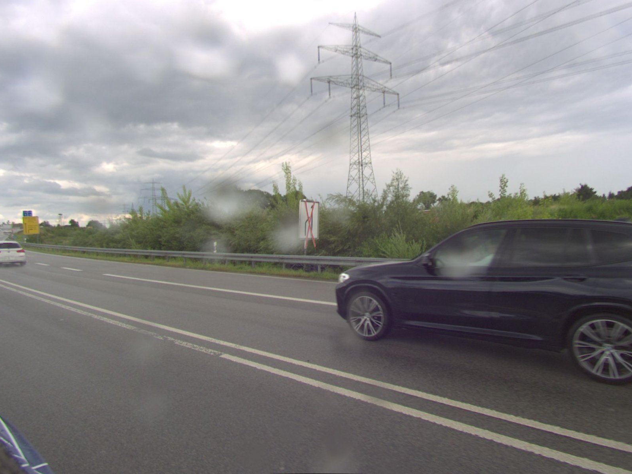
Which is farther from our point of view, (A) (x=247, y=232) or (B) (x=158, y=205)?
(B) (x=158, y=205)

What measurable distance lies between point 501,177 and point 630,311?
618 inches

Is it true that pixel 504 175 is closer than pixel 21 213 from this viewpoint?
Yes

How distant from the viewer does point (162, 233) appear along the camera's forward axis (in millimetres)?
29502

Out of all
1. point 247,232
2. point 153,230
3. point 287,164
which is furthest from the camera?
point 153,230

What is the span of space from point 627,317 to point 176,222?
30452 millimetres

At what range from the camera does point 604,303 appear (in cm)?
393

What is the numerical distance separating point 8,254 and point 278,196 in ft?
46.6

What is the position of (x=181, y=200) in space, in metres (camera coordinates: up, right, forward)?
(3.14, -12.01, 35.22)

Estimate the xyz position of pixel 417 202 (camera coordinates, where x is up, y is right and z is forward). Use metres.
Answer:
(1.68, 5.01, 19.31)

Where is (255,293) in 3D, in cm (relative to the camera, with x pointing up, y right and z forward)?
(-153, -170, 1104)

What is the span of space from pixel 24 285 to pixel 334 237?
1191cm

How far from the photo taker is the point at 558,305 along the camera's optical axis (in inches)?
162

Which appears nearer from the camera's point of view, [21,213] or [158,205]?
[158,205]

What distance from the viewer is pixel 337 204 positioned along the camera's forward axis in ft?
67.1

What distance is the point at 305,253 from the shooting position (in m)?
18.5

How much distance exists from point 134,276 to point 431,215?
12.9m

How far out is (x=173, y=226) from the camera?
3036 centimetres

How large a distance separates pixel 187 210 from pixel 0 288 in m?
17.2

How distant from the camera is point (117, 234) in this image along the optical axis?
4021 centimetres

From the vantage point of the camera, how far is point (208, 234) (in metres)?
27.9

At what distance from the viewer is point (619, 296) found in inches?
150

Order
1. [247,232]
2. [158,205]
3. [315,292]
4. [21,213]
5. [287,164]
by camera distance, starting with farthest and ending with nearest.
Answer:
[21,213] > [158,205] > [247,232] > [287,164] > [315,292]
